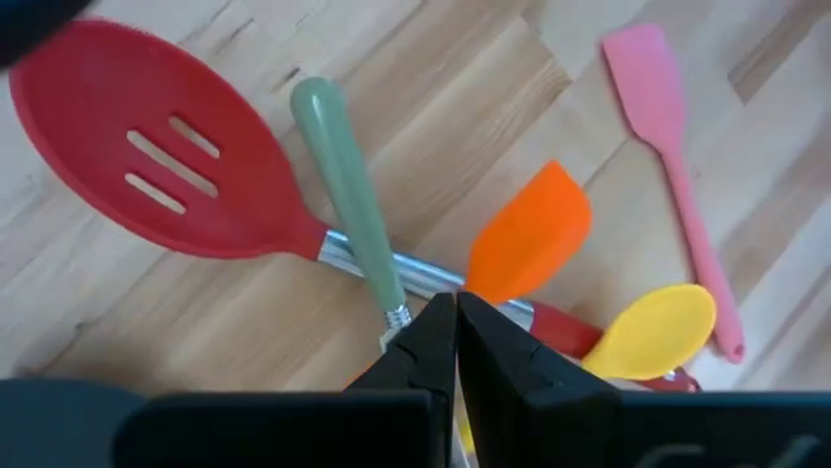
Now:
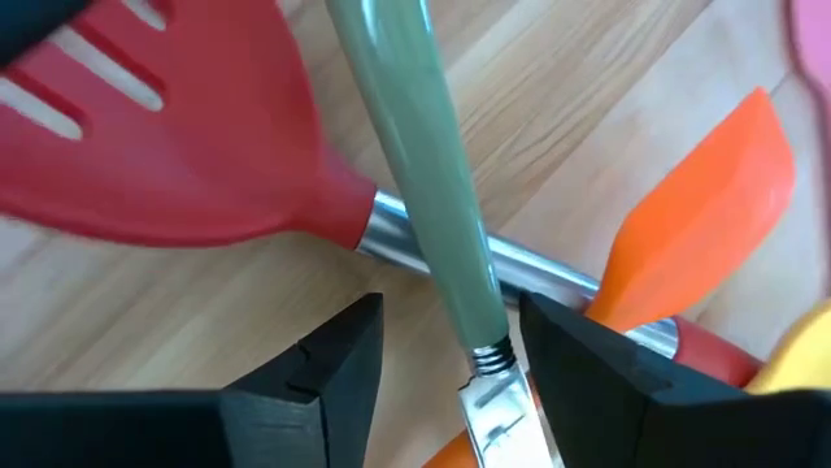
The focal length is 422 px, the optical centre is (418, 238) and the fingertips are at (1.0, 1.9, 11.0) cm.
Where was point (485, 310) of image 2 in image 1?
[392, 291]
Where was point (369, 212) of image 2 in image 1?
[322, 240]
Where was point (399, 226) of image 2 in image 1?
[343, 249]
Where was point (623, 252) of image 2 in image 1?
[478, 258]
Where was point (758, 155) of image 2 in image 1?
[556, 201]
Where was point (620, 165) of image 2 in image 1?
[497, 205]
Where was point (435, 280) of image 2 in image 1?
[368, 280]
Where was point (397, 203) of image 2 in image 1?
[343, 236]
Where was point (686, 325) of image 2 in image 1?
[545, 308]
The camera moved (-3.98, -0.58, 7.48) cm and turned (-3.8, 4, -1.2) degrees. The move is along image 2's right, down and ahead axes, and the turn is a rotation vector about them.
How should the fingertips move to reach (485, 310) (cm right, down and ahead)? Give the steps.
In image 1: (392, 291)
Lens distortion: small
Corrected for the turn = (392, 291) rotated by (3.8, -4, 1.2) degrees = (362, 262)
Shift in x = 362 − 485 = -123 px
Pixels from centre = 362 − 418 = -56 px
Depth = (focal length × move right − pixels from centre × move ahead) ÷ shift = (422 × (-3.98) − (-56) × 7.48) ÷ (-123) = (-1679.56 − (-418.88)) ÷ (-123) = -1260.68 ÷ (-123) = 10.2 cm
Right of the camera = (x − centre x) × depth ÷ focal length = (485 − 418) × 10.2 ÷ 422 = 1.6 cm
Down from the camera = (y − centre y) × depth ÷ focal length = (310 − 238) × 10.2 ÷ 422 = 1.7 cm
From the fingertips = (right, down, depth) − fingertips = (1.6, 1.7, 10.2) − (1.0, 1.9, 11.0) = (0.6, -0.2, -0.8) cm
Between the fingers? yes
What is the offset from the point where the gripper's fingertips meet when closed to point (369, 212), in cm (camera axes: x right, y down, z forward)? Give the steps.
In image 1: (322, 240)
Lens distortion: small
Corrected for the turn = (322, 240) rotated by (3.8, -4, 1.2) degrees = (290, 209)
Shift in x = 290 − 369 = -79 px
Pixels from centre = 290 − 418 = -128 px
Depth = (focal length × move right − pixels from centre × move ahead) ÷ shift = (422 × (-3.98) − (-128) × 7.48) ÷ (-79) = (-1679.56 − (-957.44)) ÷ (-79) = -722.12 ÷ (-79) = 9.1 cm
Right of the camera = (x − centre x) × depth ÷ focal length = (369 − 418) × 9.1 ÷ 422 = -1.1 cm
Down from the camera = (y − centre y) × depth ÷ focal length = (212 − 238) × 9.1 ÷ 422 = -0.6 cm
From the fingertips = (right, down, depth) − fingertips = (-1.1, -0.6, 9.1) − (1.0, 1.9, 11.0) = (-2.1, -2.5, -1.9) cm
Between the fingers? no
